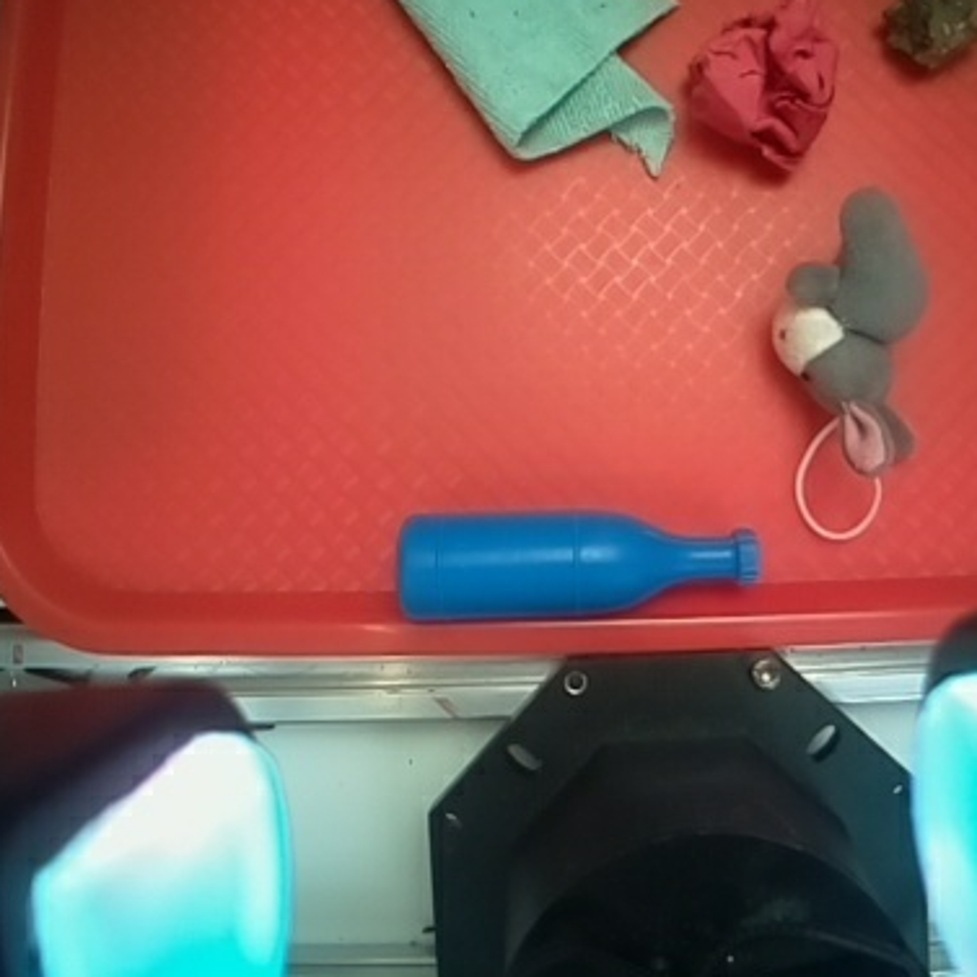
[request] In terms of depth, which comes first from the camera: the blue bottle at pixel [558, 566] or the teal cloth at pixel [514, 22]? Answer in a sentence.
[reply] Between the blue bottle at pixel [558, 566] and the teal cloth at pixel [514, 22], the one that comes first in depth is the blue bottle.
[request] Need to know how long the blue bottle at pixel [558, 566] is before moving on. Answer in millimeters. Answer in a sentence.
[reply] In the real world, the longest dimension of the blue bottle at pixel [558, 566] is about 108 millimeters.
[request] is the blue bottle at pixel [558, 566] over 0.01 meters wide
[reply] Yes
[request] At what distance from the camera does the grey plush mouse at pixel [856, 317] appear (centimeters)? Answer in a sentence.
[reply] The range from the camera to the grey plush mouse at pixel [856, 317] is 25.9 centimeters.
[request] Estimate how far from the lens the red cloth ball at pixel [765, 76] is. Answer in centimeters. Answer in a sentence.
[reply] The depth of the red cloth ball at pixel [765, 76] is 26.8 centimeters.
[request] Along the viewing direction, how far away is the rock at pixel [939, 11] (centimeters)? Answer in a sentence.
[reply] The rock at pixel [939, 11] lies at roughly 28.7 centimeters from the camera.
